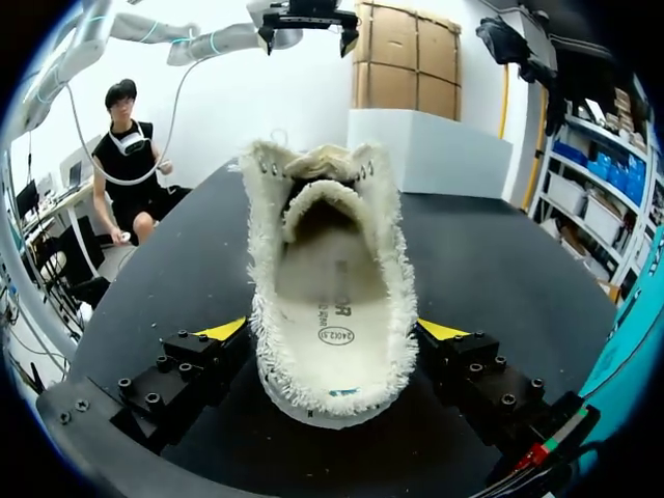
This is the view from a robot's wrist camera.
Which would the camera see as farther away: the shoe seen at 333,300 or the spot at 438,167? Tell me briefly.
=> the spot at 438,167
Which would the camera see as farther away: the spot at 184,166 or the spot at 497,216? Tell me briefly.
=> the spot at 184,166
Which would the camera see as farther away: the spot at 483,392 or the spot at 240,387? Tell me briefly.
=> the spot at 240,387
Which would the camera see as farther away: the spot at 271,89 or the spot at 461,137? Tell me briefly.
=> the spot at 271,89
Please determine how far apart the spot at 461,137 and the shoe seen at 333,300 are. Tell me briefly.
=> My estimate is 36.6 cm.
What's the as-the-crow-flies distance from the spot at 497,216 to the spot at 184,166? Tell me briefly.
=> The distance is about 179.9 cm.
